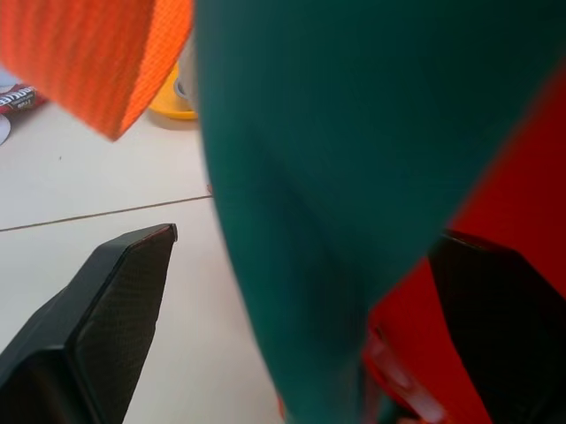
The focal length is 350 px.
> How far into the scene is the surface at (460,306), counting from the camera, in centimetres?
8.2 cm.
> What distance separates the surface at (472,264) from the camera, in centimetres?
7.7 cm.
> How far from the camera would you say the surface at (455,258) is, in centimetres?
8.3 cm.
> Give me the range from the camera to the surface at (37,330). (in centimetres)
5.8 cm.
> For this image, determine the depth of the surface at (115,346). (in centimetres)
6.5 cm.
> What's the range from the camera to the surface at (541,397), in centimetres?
6.1 cm.
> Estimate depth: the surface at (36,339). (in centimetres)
5.6 cm.
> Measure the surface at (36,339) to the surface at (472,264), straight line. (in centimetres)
8.6 cm.
